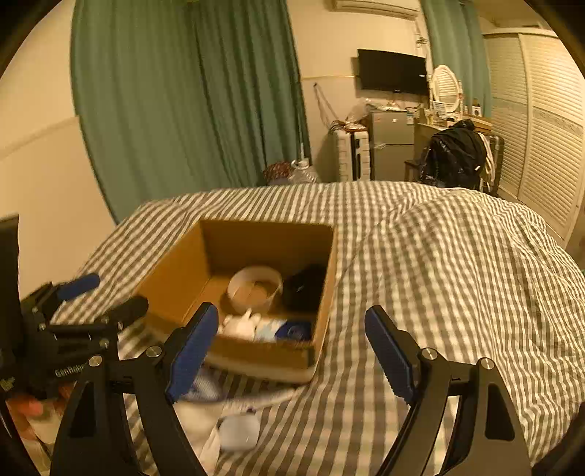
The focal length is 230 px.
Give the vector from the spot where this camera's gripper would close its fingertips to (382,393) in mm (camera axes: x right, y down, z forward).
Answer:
(74, 87, 19)

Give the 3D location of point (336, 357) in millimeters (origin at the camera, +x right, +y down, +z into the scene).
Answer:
(50, 127, 233)

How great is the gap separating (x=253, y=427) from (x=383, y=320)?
0.191 metres

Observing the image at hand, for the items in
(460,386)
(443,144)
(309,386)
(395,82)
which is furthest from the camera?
(395,82)

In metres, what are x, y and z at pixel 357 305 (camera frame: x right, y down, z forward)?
(0.088, 0.081, 0.293)

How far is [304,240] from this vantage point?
32.1cm

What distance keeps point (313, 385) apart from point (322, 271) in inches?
6.24

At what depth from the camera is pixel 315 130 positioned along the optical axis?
1.994 meters

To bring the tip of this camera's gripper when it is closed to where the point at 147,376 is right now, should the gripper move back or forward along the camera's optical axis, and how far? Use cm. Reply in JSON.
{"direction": "back", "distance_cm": 7.4}

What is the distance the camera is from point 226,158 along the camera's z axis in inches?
84.06

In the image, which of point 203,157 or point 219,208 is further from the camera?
point 203,157

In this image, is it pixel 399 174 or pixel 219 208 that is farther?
pixel 399 174

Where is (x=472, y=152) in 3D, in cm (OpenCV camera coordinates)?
(102.0, -52.8, 88.9)

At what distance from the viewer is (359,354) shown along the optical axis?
21.5cm

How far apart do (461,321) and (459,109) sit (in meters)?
2.561

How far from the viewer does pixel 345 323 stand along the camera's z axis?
0.274 m

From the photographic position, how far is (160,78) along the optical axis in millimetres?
1004

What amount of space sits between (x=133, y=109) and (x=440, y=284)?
1.447m

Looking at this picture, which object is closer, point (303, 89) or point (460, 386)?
point (460, 386)

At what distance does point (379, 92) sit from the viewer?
167.9 cm

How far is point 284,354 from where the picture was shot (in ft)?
0.568

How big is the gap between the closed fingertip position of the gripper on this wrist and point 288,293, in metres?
0.172

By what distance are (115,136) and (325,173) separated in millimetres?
1928

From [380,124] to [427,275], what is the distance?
5.752 feet

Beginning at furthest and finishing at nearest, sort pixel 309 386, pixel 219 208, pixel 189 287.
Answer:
pixel 219 208 → pixel 189 287 → pixel 309 386

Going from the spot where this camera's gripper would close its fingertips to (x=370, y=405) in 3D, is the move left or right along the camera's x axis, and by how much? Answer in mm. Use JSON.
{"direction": "right", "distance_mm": 63}

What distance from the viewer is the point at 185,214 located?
0.498 m
